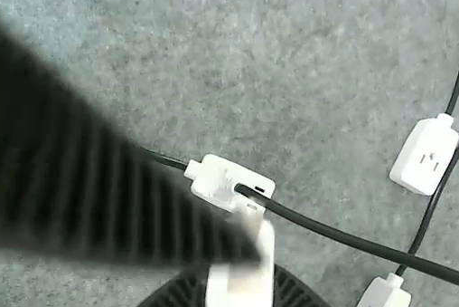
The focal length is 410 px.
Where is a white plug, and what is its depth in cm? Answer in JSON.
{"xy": [429, 148], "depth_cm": 28.9}
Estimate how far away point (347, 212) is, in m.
0.30
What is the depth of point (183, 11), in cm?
25.6
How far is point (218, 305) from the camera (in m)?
0.11
